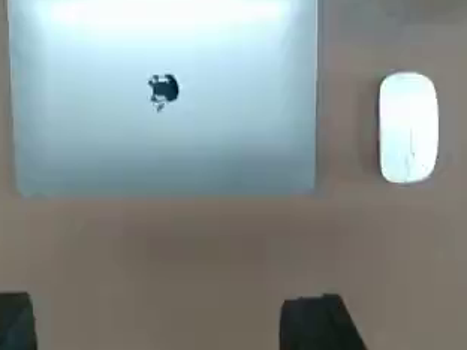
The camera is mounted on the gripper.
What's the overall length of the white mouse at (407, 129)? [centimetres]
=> 11.3 cm, roughly.
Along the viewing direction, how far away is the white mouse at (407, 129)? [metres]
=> The white mouse at (407, 129) sits about 0.579 m away.
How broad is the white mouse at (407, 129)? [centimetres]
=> The white mouse at (407, 129): about 6.0 cm.
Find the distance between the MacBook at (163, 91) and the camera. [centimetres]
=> 57.9 cm.
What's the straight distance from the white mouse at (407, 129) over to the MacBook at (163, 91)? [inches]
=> Around 9.7 in.
